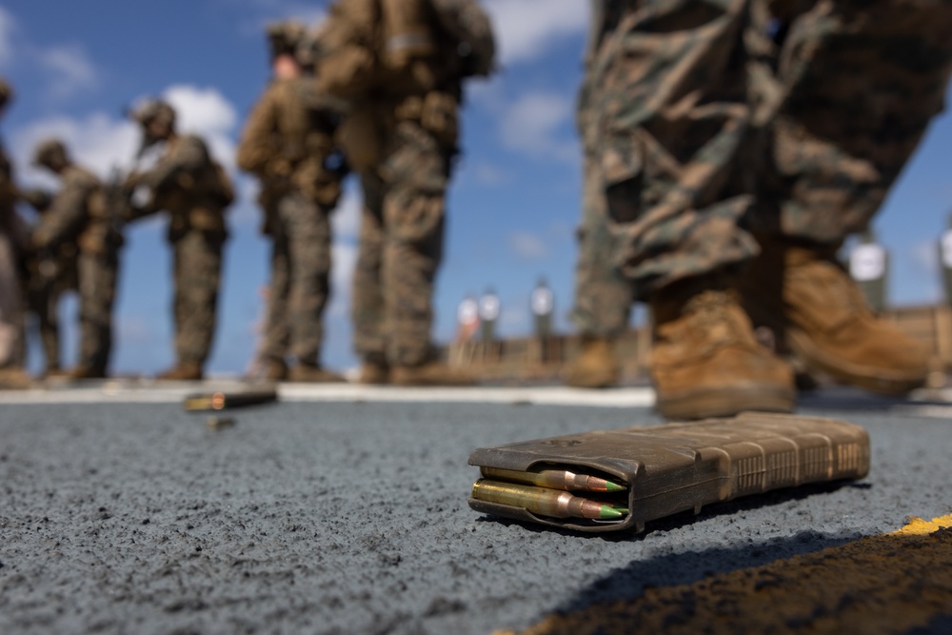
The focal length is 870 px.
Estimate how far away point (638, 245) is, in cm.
180.4
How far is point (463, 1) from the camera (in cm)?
318.8
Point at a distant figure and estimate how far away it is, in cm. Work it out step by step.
Position in the image: (295, 205)
Opposite edges: (289, 22), (301, 379)
Apparent size = √((301 - 289)² + (379 - 22)²) = 357 px
Physical size ≈ 180.0 cm
Depth = focal length × physical size / apparent size = 870 × 180.0 / 357 = 438.7 cm
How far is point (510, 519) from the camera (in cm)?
104.7
